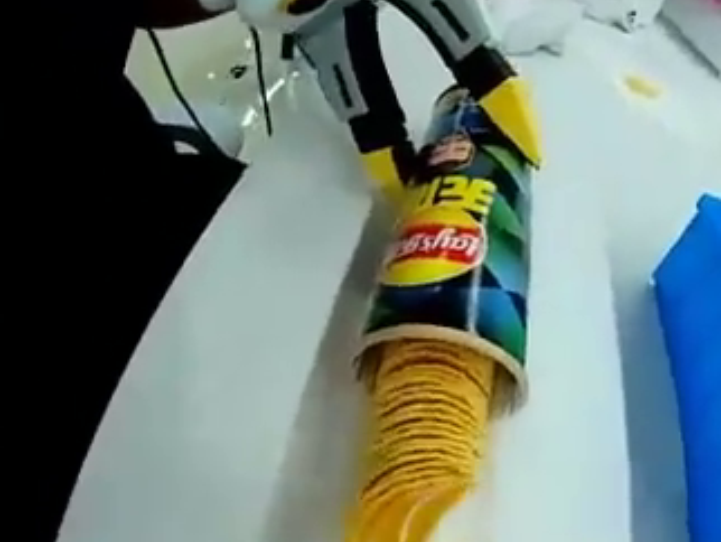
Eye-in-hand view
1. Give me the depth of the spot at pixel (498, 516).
0.169 metres
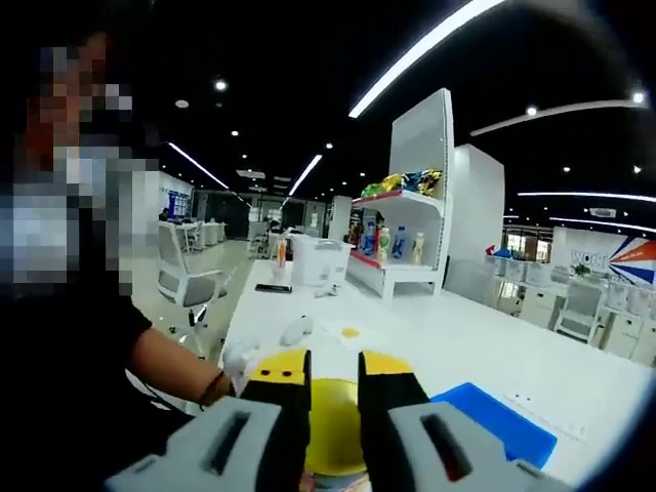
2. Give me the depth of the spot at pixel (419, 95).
2.127 metres
